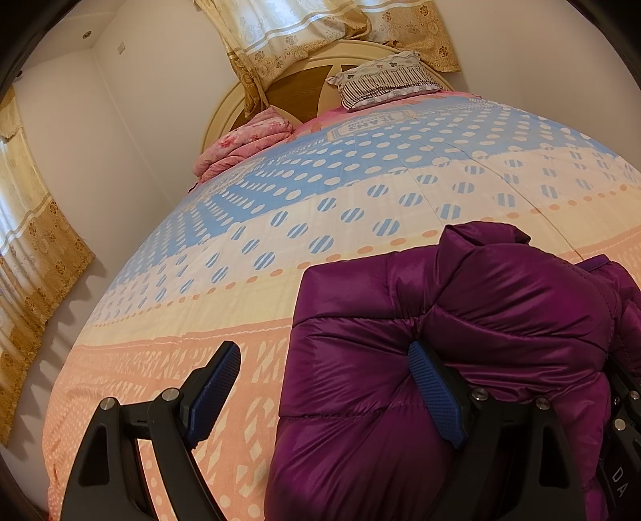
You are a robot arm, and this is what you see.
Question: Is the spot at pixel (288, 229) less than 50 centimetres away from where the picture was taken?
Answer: yes

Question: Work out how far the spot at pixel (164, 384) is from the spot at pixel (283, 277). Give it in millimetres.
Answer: 179 millimetres

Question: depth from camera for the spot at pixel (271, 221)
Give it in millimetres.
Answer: 363 millimetres

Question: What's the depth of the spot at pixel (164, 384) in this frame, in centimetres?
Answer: 20.6 centimetres

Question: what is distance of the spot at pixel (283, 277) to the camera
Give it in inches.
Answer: 10.0 inches

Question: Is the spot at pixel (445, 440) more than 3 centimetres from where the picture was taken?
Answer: yes

